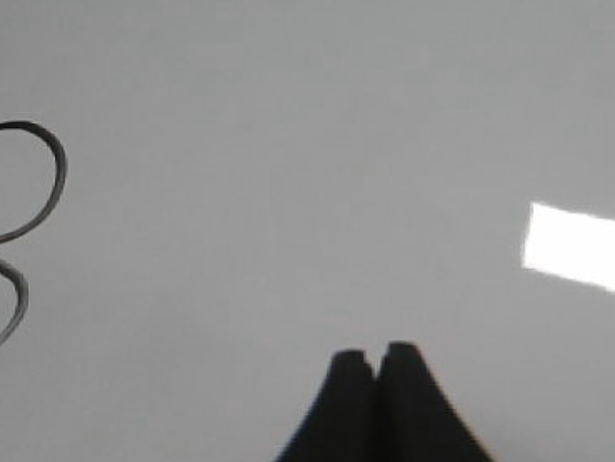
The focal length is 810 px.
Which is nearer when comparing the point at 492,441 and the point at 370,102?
the point at 492,441

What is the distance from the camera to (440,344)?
0.236m

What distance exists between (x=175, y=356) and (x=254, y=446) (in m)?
0.039

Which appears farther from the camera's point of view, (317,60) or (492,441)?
(317,60)

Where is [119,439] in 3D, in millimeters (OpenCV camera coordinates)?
(-56, 63, 258)

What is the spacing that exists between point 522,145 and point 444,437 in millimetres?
178

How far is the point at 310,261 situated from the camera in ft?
0.850

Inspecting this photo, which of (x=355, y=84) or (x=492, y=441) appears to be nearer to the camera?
(x=492, y=441)

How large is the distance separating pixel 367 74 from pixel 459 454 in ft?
0.688

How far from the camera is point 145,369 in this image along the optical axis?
26.4cm

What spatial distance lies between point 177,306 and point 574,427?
0.418ft

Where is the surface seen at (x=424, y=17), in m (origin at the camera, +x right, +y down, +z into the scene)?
(0.041, -0.075, 0.282)

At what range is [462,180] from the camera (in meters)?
0.252

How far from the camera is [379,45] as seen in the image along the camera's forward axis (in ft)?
0.928

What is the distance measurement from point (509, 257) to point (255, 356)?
0.270 feet

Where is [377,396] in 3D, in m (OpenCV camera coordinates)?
(0.008, 0.020, 0.099)

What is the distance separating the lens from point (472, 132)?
0.258 m

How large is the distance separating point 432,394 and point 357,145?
178 millimetres

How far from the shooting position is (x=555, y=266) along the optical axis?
234mm

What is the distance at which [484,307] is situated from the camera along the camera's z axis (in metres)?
0.236

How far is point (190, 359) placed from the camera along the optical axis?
260mm
